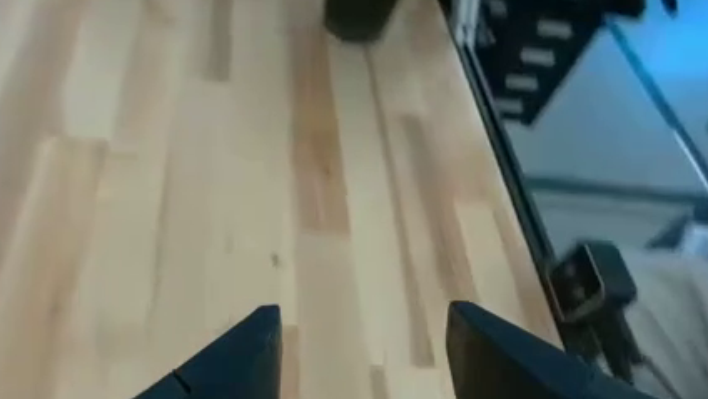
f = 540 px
The estimated depth of the point at 642,69 from the camera is 101.6 in.
The estimated depth of the point at 304,339 from the camera is 13.0 in.
The estimated depth of the point at 72,126 from the camera is 15.3 in.
The estimated depth of the point at 276,256 from the camera is 14.3 in.
